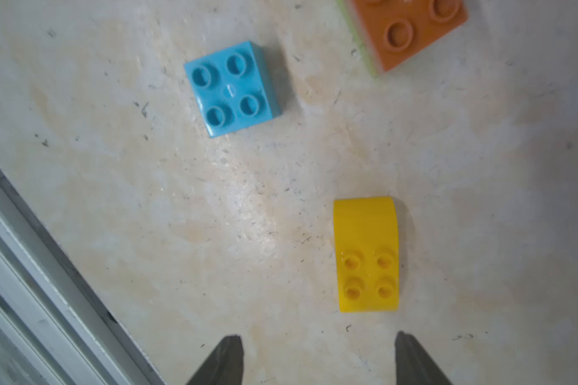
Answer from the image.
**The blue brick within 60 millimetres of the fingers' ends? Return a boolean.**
False

